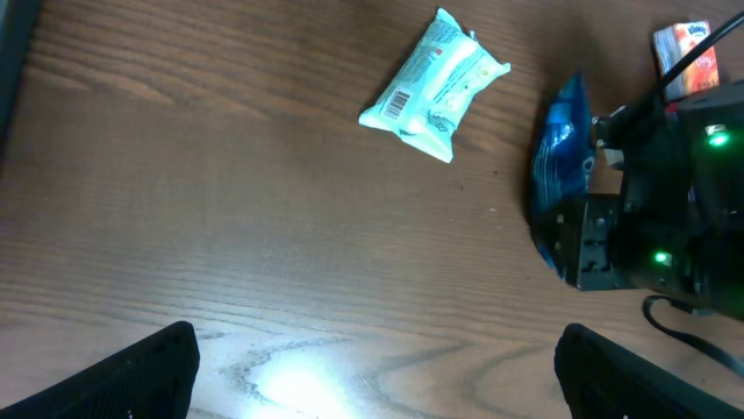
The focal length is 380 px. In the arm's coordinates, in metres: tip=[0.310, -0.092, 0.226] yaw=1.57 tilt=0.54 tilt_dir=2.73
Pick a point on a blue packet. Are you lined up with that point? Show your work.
Blue packet: at (562, 168)
Where the gripper would land: (309, 257)
Offset right in the image: about 0.219 m
Offset up in the image: about 0.082 m
Image right, in the arm's axes = (cos(yaw), sin(yaw)) = (cos(1.57), sin(1.57)) = (0.001, 1.000)
Image up, in the arm's axes = (-sin(yaw), cos(yaw)) = (-1.000, 0.001)
Move = offset right * image right + offset up * image up = 0.219 * (0.001, 1.000) + 0.082 * (-1.000, 0.001) = (-0.082, 0.219) m
New position = tip + move = (0.310, -0.092) + (-0.082, 0.219) = (0.228, 0.127) m
Length of the move = sqrt((-0.082)^2 + 0.219^2) = 0.234 m
Lined up (within 0.02 m)? 0.234 >= 0.02, so no
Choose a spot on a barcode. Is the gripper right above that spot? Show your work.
Barcode: at (396, 104)
Where the gripper would land: (309, 257)
Offset right in the image: about 0.066 m
Offset up in the image: about 0.128 m
Image right, in the arm's axes = (cos(yaw), sin(yaw)) = (cos(1.57), sin(1.57)) = (0.001, 1.000)
Image up, in the arm's axes = (-sin(yaw), cos(yaw)) = (-1.000, 0.001)
Move = offset right * image right + offset up * image up = 0.066 * (0.001, 1.000) + 0.128 * (-1.000, 0.001) = (-0.128, 0.066) m
New position = tip + move = (0.310, -0.092) + (-0.128, 0.066) = (0.182, -0.026) m
Length of the move = sqrt((-0.128)^2 + 0.066^2) = 0.144 m
Lined up (within 0.02 m)? 0.144 >= 0.02, so no
